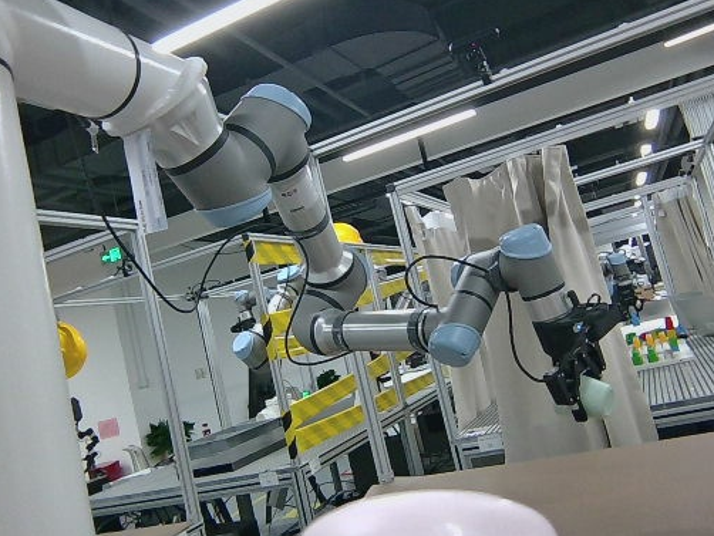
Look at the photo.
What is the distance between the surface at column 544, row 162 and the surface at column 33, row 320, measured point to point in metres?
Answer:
1.77 m
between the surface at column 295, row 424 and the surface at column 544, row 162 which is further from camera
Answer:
the surface at column 295, row 424
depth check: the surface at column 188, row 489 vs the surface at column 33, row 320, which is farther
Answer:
the surface at column 188, row 489
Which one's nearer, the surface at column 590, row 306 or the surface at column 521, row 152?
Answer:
the surface at column 590, row 306
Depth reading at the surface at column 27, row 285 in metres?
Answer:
0.62 m
